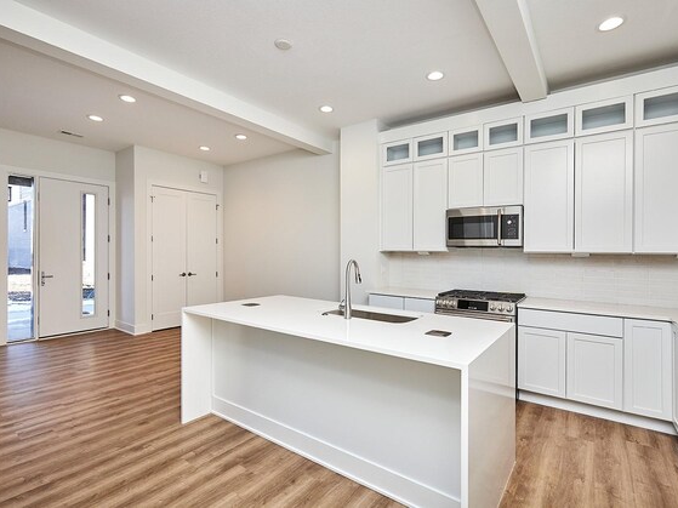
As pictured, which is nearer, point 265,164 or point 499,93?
point 499,93

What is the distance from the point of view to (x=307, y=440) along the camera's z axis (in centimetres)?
238

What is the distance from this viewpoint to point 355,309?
268 centimetres

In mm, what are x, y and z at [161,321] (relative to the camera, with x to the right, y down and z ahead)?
(-2764, 1061, 5903)

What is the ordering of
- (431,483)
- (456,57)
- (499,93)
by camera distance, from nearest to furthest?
1. (431,483)
2. (456,57)
3. (499,93)

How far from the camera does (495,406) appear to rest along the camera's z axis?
1823mm

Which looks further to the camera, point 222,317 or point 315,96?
point 315,96

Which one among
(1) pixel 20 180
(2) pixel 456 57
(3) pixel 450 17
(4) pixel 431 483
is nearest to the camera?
(4) pixel 431 483

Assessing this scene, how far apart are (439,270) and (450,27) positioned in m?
2.48

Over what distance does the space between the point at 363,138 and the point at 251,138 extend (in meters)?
1.64

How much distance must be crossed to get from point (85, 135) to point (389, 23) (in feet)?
14.8

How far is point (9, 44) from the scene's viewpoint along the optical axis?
2786 mm

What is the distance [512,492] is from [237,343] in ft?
6.57

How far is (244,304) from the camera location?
2.96m

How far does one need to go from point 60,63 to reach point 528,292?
4.60 metres

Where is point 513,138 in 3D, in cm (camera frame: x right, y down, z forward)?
(164, -108, 352)

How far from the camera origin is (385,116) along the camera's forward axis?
4214 millimetres

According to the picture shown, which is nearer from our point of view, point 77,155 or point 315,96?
point 315,96

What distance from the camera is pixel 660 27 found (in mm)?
2488

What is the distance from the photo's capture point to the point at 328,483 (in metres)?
2.11

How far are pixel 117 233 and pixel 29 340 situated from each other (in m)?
1.84

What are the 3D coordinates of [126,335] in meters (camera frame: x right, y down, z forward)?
(-3.11, 1.19, 5.55)

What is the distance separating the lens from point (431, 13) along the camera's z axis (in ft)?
7.85
